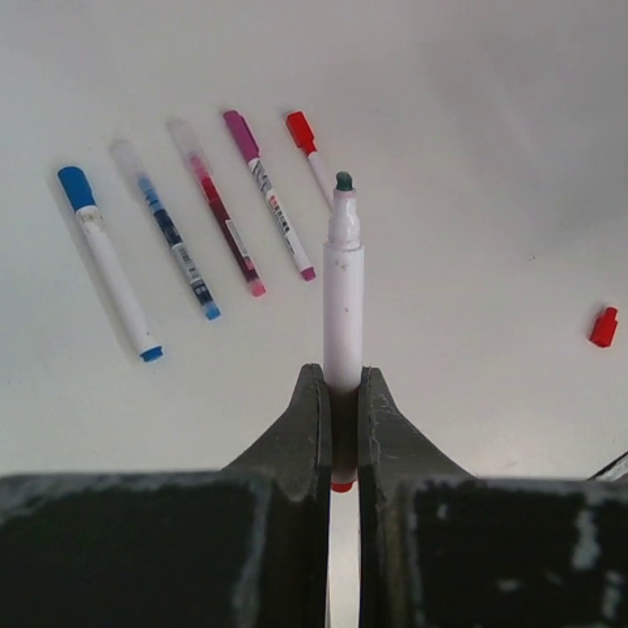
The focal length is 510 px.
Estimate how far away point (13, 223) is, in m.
0.340
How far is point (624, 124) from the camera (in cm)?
47.8
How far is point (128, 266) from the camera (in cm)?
35.2
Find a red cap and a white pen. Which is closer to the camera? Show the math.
Red cap: at (298, 124), depth ≈ 39.2 cm
White pen: at (72, 177), depth ≈ 34.5 cm
Comparison: 34.5 < 39.2
Closer to the camera: white pen
